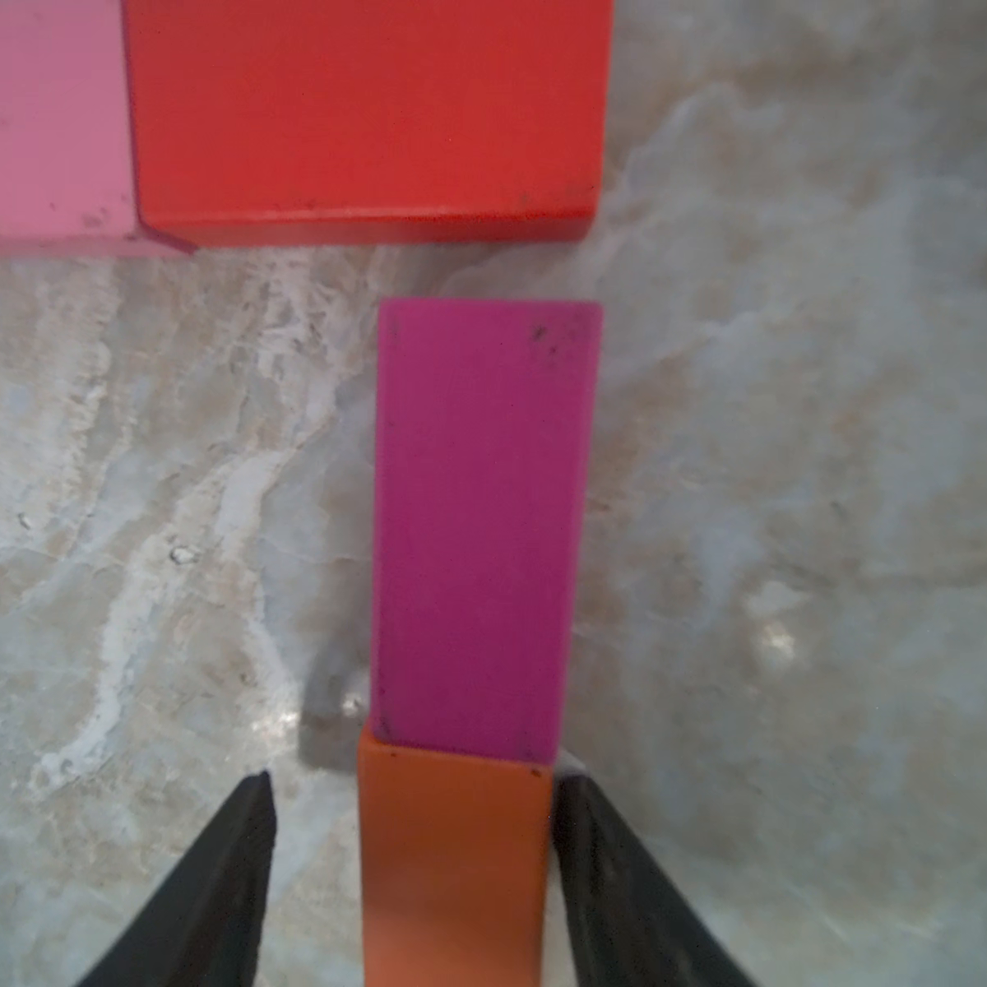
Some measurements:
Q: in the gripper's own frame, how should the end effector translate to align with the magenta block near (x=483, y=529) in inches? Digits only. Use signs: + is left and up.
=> -0.3, 1.9
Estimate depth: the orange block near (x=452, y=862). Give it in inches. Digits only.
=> 3.5
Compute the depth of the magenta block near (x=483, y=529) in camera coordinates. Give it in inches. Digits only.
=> 3.0
